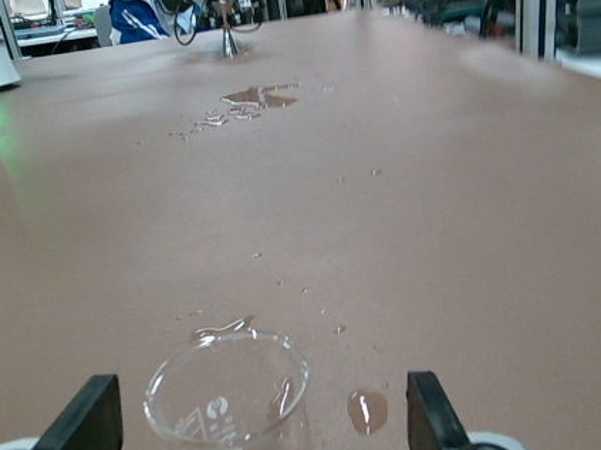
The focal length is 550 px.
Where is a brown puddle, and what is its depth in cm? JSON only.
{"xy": [365, 402], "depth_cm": 23.4}
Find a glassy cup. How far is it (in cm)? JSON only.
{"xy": [223, 405], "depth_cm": 24.2}
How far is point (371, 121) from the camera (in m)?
0.614
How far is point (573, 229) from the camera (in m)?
0.344
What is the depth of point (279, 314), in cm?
29.9
